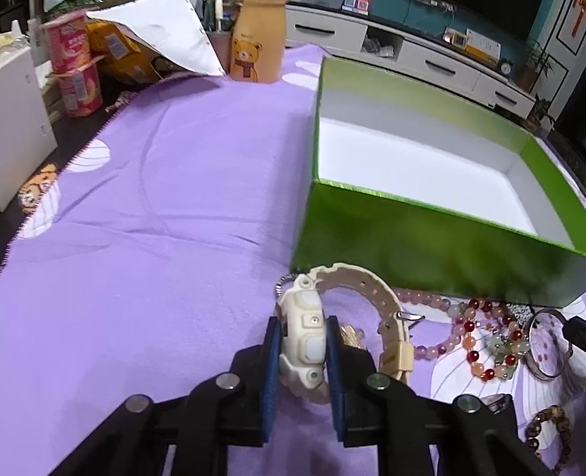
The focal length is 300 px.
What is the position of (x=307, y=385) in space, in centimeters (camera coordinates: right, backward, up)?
(0.5, -10.0, -5.4)

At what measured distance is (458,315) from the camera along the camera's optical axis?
0.175 m

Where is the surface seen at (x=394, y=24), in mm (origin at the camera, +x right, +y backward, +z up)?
(632, -1461, 1370)

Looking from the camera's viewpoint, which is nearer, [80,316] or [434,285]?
[80,316]

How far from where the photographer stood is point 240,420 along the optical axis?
2.44 inches

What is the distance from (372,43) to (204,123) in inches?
70.79

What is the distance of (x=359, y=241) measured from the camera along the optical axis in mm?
153

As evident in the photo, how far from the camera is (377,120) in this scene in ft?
0.990

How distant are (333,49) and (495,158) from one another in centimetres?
163.4

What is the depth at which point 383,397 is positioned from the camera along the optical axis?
0.215 feet

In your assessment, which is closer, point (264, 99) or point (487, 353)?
point (487, 353)

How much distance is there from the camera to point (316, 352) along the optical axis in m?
0.103

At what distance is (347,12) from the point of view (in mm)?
1374

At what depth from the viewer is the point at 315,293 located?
12.1cm

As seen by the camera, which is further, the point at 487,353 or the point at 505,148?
the point at 505,148

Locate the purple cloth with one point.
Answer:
(166, 252)

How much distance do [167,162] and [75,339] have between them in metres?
0.157

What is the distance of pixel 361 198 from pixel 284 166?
0.129 meters
